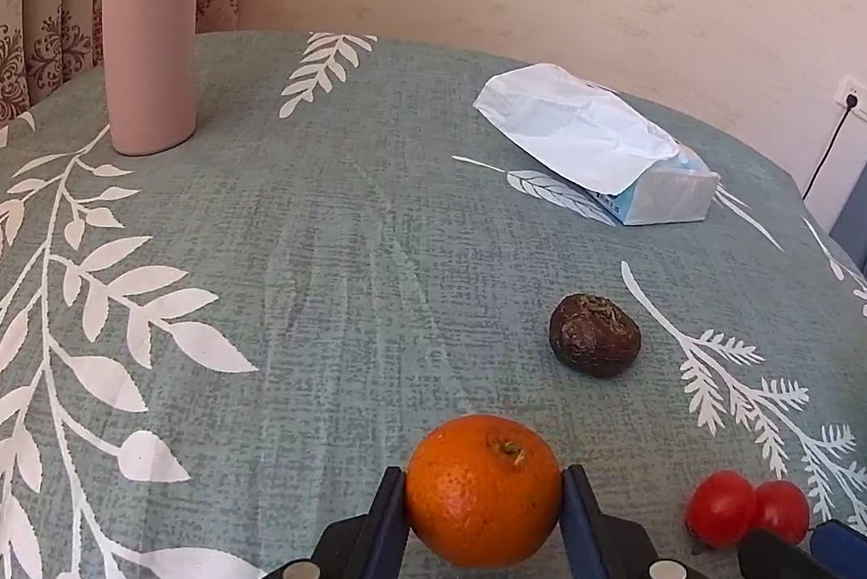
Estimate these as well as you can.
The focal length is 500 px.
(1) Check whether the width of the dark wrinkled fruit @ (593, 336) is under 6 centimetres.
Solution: Yes
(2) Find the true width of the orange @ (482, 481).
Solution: Approximately 3.6 centimetres
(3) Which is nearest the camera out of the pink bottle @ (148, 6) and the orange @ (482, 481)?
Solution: The orange
